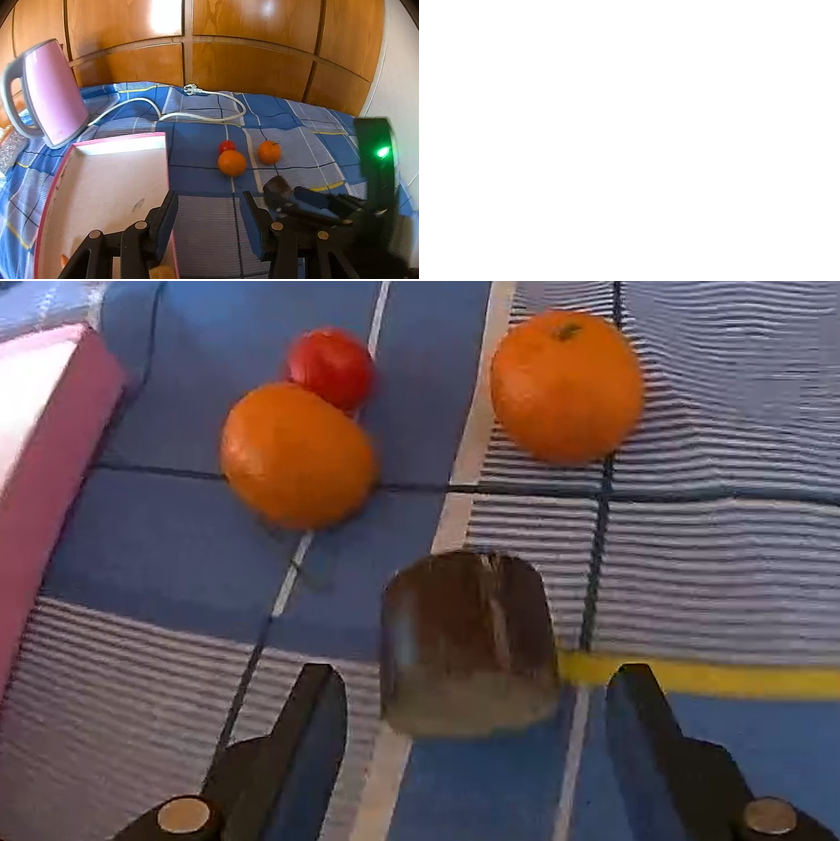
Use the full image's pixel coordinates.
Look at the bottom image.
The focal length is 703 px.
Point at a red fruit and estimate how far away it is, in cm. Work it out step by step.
Location: (329, 370)
Endpoints: (292, 343), (372, 387)
Apparent size = sqrt((372 - 292)^2 + (387 - 343)^2) = 91 px
Physical size: about 2.6 cm
Distance from the camera = focal length * physical size / apparent size = 703 * 2.6 / 91 = 20.1 cm
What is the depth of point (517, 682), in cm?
11.6
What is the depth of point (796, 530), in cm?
14.8
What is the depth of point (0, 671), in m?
0.159
